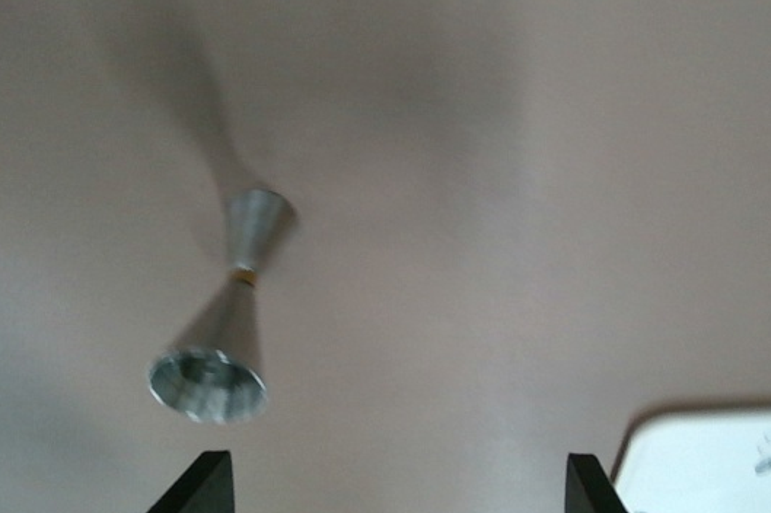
Determine the axial distance between the fingertips and the jigger at (235, 318).
0.085 m
In the picture from the camera on the wrist, what's the up/down difference between the jigger at (235, 318) and the gripper's direction line?
Up 0.035 m
From the wrist camera view, is the jigger at (235, 318) on the gripper's left side? (Y/N)
Y
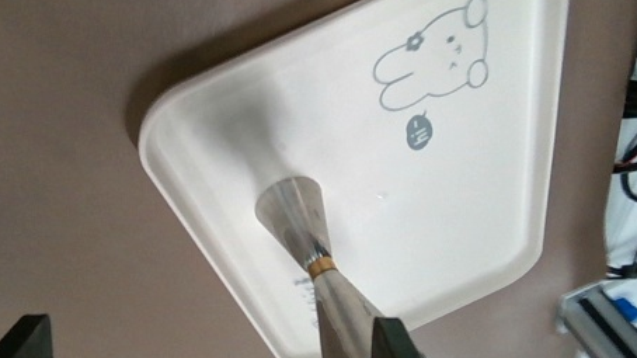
Determine the axial distance between the fingertips and the tray at (466, 82).
0.138 m
In the picture from the camera on the wrist, what's the up/down difference between the tray at (466, 82) and the gripper's direction line?
Up 0.084 m
From the wrist camera view, is the tray at (466, 82) on the gripper's left side? (Y/N)
N
